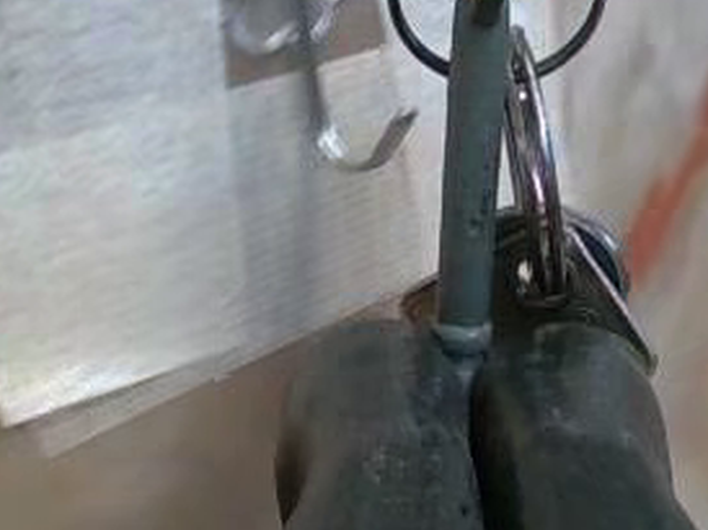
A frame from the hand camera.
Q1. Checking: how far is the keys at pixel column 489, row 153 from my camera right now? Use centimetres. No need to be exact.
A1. Around 10 cm.

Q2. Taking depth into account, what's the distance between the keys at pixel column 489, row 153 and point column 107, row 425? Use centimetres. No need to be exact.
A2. Around 5 cm.

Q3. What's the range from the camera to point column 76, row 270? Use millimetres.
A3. Around 113 mm.

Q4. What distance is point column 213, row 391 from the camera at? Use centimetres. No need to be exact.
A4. Around 13 cm.

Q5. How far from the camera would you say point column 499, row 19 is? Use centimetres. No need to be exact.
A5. Around 10 cm.

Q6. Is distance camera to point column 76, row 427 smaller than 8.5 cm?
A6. No.

